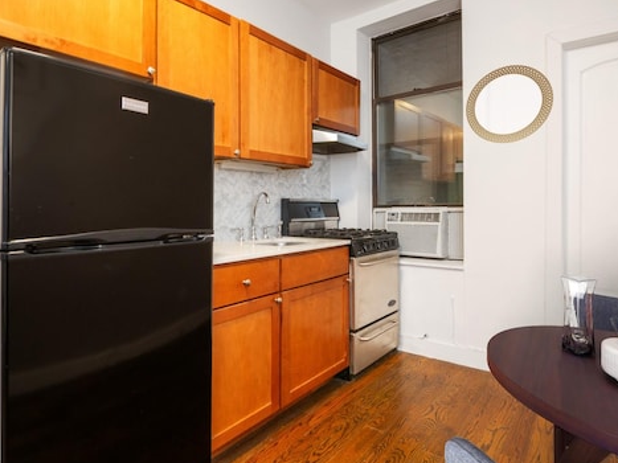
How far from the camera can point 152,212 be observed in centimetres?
138

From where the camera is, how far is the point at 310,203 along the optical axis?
10.1 ft

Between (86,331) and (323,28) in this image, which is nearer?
(86,331)

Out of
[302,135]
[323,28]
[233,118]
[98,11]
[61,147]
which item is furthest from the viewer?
[323,28]

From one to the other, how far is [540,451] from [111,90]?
2.37 m

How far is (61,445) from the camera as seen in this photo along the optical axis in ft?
3.98

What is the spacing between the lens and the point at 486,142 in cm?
255

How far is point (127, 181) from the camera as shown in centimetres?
130

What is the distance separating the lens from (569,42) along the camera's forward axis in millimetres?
2187

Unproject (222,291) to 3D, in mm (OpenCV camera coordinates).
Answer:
(-378, 267, 1739)

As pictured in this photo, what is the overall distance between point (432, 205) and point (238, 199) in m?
1.57

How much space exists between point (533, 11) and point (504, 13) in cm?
19

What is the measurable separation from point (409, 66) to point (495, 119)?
1.04 m

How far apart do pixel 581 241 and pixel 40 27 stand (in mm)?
2993

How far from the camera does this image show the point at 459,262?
2832mm

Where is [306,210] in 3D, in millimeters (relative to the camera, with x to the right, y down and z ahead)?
(-9, -173, 3044)

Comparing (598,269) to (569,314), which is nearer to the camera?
(569,314)

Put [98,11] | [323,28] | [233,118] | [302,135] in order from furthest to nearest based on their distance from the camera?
1. [323,28]
2. [302,135]
3. [233,118]
4. [98,11]

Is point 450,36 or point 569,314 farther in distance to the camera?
point 450,36

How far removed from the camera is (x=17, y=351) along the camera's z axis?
3.66 ft

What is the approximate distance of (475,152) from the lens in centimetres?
259

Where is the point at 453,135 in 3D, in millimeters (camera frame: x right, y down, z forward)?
(1181, -784, 2907)

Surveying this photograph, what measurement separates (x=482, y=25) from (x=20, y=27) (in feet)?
8.71
